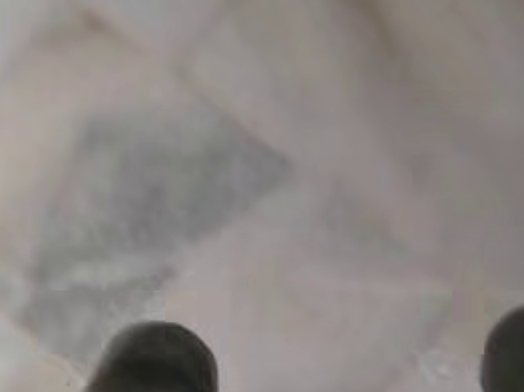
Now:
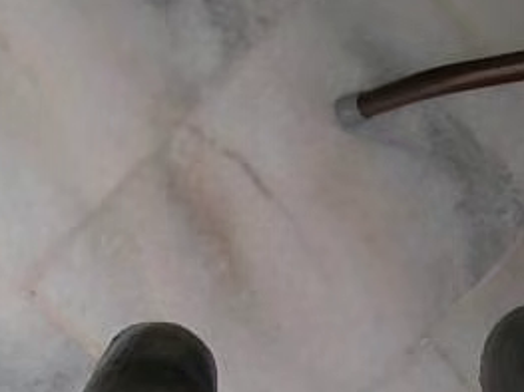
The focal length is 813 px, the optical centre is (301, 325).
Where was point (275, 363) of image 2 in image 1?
[434, 125]
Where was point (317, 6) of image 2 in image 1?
out of view
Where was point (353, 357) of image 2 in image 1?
[511, 115]
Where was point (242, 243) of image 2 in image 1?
[391, 13]
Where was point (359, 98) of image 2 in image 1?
out of view
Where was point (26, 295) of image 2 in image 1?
[177, 75]
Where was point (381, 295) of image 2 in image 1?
out of view
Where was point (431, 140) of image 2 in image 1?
out of view
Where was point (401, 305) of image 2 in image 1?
out of view
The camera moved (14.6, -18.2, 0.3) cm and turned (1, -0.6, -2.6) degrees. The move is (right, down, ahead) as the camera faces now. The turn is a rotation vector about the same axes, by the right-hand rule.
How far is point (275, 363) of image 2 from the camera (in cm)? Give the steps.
Same point in image 1: (434, 125)
Lens distortion: small
Without the rotation = (434, 125) rotated by (-1, 0.6, 2.6) degrees = (451, 146)
Parallax in y = 146 − 363 = -217 px
Pixels from centre = 146 − 325 = -179 px
Depth = (focal length × move down − pixels from centre × move ahead) / parallax = (813 × (-18.2) − (-179) × 0.3) / (-217) = (-14796.6 − (-53.7)) / (-217) = -14742.9 / (-217) = 67.9 cm
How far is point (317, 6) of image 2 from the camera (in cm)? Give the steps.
Same point in image 1: out of view, so can't triangulate
Depth ≈ 70.8 cm
